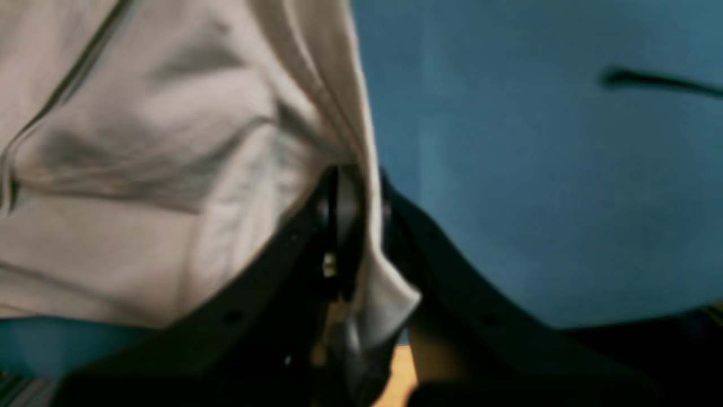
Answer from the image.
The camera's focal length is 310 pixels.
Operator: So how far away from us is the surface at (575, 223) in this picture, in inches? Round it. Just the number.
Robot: 5
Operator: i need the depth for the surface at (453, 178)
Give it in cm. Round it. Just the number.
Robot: 12
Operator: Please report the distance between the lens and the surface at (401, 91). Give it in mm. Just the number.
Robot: 115
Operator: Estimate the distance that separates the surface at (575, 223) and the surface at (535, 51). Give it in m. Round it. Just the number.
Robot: 0.07
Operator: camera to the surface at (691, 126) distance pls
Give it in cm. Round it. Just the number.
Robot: 12
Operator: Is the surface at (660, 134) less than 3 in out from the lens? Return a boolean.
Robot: False
